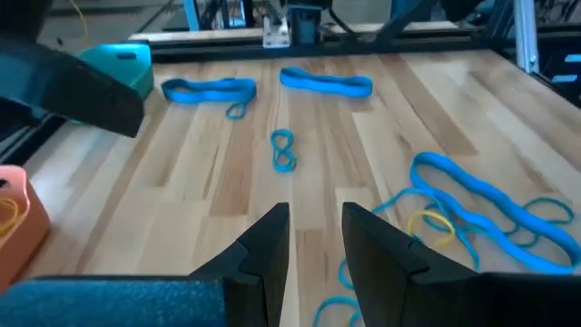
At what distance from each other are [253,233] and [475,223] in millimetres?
251

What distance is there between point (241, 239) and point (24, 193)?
265 mm

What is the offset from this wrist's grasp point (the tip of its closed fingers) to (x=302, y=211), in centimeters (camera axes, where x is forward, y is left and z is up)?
(17.4, 0.0, -2.4)

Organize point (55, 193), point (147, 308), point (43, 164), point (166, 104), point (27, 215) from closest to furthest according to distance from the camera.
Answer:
point (147, 308)
point (27, 215)
point (55, 193)
point (43, 164)
point (166, 104)

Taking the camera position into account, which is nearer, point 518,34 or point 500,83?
point 500,83

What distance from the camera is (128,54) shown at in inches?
18.74

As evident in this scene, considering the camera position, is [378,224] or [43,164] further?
[43,164]

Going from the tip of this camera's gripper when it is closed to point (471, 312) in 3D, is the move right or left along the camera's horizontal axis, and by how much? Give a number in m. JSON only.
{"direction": "right", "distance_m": 0.016}

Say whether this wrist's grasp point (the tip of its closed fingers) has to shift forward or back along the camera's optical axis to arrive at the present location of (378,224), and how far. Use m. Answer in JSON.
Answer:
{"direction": "back", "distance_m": 0.024}

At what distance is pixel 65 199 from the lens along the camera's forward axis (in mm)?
302

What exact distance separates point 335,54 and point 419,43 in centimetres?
16.2

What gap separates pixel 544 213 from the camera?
10.71 inches

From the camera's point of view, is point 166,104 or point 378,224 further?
point 166,104

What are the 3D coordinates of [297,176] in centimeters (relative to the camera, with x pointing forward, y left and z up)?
(31.9, -0.5, -1.2)

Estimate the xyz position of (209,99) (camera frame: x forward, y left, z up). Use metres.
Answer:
(0.444, 0.126, 0.100)

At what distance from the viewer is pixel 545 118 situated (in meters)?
0.388

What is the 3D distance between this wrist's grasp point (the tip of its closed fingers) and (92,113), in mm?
96

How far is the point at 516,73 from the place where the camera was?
48.9 centimetres

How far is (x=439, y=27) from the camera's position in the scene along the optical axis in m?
0.617

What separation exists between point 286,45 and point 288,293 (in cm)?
46.0

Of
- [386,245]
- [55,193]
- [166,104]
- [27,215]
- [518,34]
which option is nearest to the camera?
[386,245]

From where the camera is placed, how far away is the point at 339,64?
21.01 inches

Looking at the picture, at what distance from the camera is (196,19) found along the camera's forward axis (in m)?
1.449

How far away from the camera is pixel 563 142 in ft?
1.146

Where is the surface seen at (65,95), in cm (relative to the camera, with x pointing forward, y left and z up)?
(10.1, 7.9, 2.4)

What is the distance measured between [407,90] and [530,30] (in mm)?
256

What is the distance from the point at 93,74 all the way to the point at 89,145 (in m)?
0.319
